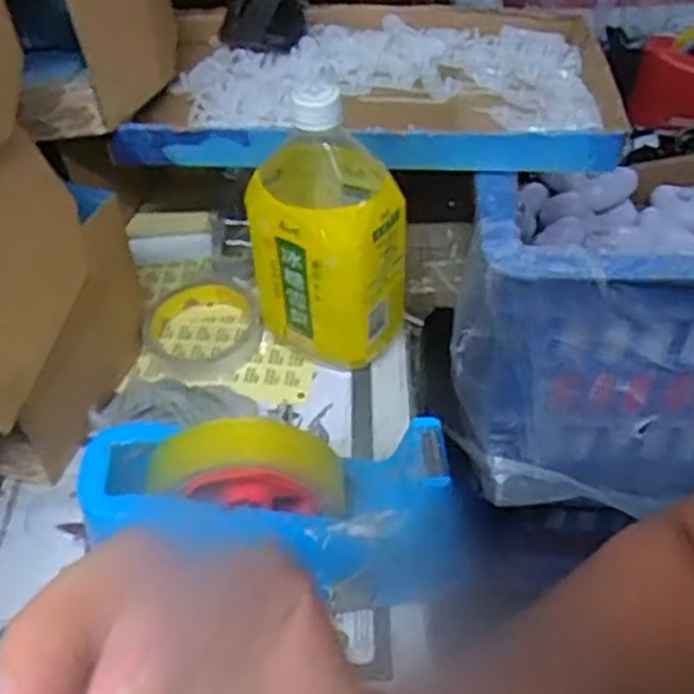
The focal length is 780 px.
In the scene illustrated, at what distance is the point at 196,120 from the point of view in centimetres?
60.0

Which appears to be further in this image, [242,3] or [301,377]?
[242,3]

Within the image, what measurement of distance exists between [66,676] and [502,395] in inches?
18.94

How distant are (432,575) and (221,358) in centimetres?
23.2

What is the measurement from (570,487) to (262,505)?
1.067 ft

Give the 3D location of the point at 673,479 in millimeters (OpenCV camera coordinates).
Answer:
(273, 110, 671)

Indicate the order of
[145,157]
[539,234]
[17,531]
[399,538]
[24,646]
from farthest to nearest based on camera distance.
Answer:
[539,234] > [145,157] > [17,531] > [399,538] > [24,646]

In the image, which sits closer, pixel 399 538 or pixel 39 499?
pixel 399 538

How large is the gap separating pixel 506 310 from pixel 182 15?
15.66 inches

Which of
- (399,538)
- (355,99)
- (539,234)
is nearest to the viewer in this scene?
(399,538)

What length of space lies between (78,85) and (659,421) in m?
0.49

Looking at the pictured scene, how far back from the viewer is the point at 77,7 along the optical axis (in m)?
0.49

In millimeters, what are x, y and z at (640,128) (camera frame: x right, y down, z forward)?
(392, -293, 1062)

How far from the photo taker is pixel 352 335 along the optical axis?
544 mm

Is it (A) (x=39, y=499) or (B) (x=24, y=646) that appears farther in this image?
(A) (x=39, y=499)

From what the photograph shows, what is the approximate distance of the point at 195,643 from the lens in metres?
0.12

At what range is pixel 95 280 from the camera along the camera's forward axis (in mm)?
511

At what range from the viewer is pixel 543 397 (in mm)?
593

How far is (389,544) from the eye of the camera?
1.340 ft

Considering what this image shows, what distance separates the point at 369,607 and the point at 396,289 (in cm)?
21.6

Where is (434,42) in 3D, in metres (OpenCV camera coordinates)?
(0.075, -0.262, 0.672)

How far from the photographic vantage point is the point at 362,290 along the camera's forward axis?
1.671 feet

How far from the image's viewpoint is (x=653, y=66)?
1055 millimetres
